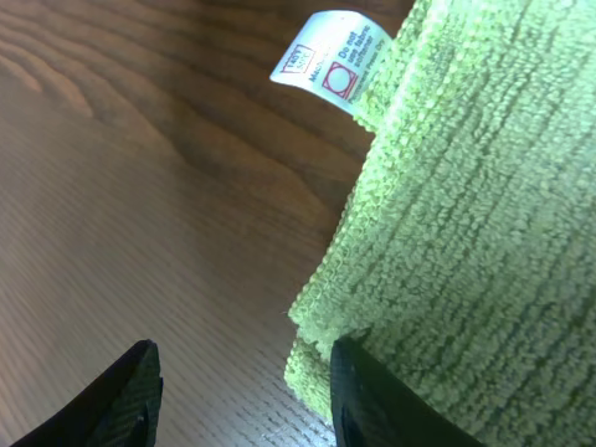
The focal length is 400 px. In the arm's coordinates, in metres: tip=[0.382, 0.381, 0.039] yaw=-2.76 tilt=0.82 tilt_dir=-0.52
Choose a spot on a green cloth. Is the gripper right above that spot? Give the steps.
Green cloth: pixel (479, 271)
Going straight down, the gripper lands at: (318, 348)
Offset right in the image ≈ 0.049 m
Offset up in the image ≈ 0.023 m
Image right, in the arm's axes = (cos(yaw), sin(yaw)) = (cos(-2.76), sin(-2.76)) = (-0.928, -0.372)
Image up, in the arm's axes = (-sin(yaw), cos(yaw)) = (0.372, -0.928)
Move = offset right × image right + offset up × image up = 0.049 × (-0.928, -0.372) + 0.023 × (0.372, -0.928) = (-0.037, -0.040) m
New position = tip + move = (0.382, 0.381) + (-0.037, -0.040) = (0.345, 0.341) m
Distance to move = √((-0.037)² + (-0.040)²) = 0.054 m
Lined up (within 0.02 m)? 0.054 ≥ 0.02, so no
